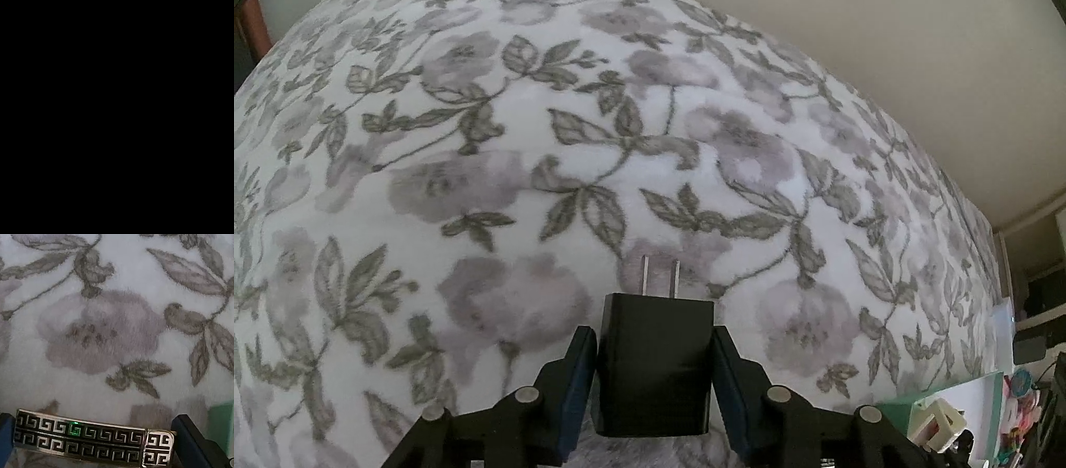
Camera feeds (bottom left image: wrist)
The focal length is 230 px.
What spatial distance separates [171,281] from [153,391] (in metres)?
0.072

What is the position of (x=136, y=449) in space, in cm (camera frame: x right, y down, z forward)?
(1.0, 4.5, 10.0)

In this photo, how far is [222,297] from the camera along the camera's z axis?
0.143 meters

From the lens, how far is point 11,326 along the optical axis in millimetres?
143

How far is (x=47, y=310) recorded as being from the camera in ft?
0.475

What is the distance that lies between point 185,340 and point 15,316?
111mm

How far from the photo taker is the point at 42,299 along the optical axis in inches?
5.80

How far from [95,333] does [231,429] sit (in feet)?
0.304

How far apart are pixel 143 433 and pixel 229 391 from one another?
0.201ft

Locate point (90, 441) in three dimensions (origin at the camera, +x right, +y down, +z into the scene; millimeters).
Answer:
(-12, 42, 101)

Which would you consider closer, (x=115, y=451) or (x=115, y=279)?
(x=115, y=451)

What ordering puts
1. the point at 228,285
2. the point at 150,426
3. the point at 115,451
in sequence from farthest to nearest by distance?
the point at 228,285 → the point at 150,426 → the point at 115,451

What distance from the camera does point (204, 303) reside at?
0.143 m

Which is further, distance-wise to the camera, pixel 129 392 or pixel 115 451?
pixel 129 392

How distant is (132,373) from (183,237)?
0.111m

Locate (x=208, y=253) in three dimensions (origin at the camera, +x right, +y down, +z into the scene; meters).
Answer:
(0.071, -0.072, 0.155)

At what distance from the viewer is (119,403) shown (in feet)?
0.417

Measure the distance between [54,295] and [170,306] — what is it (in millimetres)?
76

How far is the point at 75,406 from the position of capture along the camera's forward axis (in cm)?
12.7

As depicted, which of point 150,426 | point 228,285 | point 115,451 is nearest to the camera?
point 115,451

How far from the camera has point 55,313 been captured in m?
0.144

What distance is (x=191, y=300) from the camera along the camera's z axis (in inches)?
5.63

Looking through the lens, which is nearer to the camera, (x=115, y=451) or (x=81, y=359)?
(x=115, y=451)
